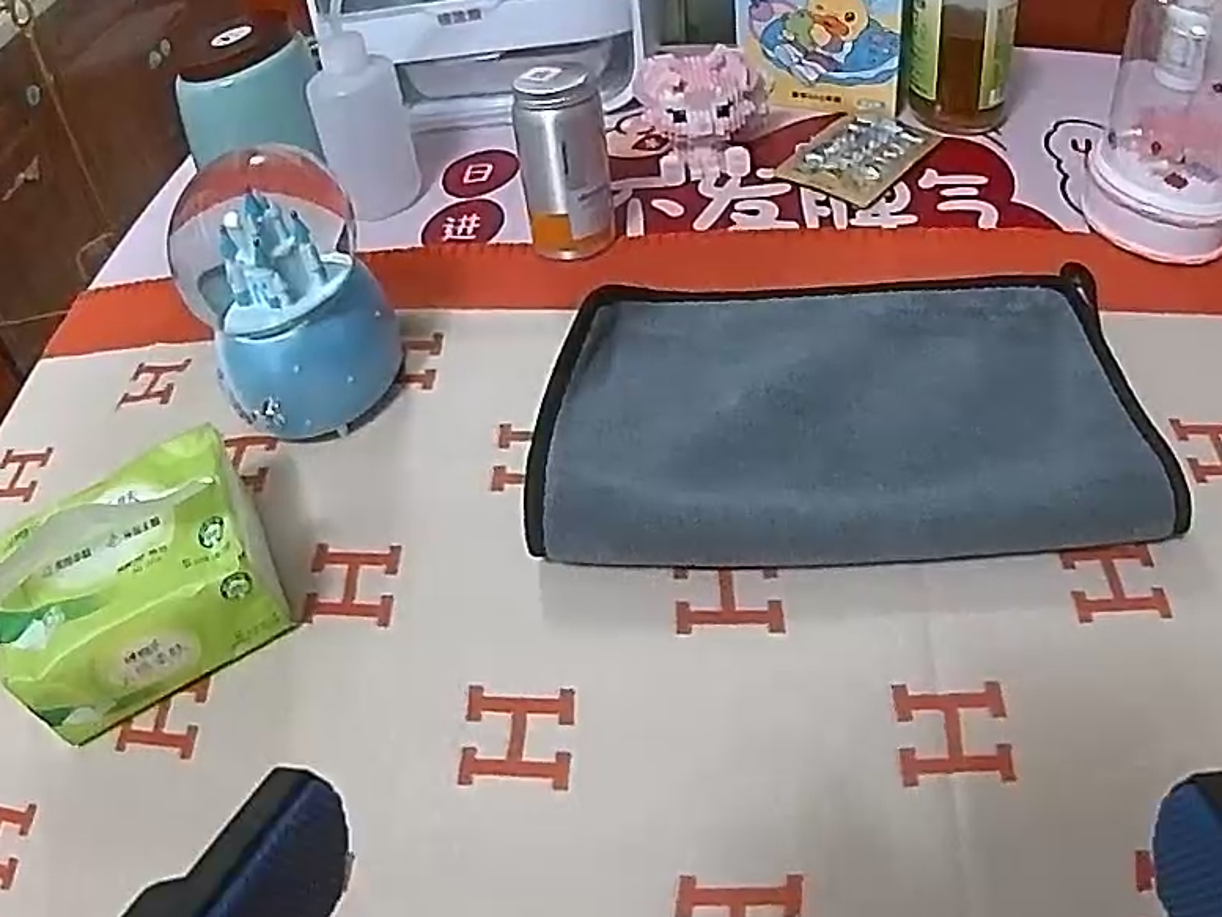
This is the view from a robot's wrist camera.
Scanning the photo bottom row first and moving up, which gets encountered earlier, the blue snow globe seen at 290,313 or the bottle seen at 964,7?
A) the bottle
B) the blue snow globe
B) the blue snow globe
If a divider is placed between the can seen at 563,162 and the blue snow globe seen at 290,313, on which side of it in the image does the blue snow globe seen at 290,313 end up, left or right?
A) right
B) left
B) left
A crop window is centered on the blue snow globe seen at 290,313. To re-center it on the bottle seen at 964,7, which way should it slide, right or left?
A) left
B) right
B) right
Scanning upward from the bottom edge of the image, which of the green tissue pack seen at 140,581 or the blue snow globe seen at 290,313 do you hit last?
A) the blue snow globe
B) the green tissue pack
A) the blue snow globe
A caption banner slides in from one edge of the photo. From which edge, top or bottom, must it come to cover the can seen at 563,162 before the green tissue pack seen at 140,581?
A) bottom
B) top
B) top
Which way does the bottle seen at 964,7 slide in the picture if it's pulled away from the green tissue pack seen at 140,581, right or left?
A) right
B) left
A) right
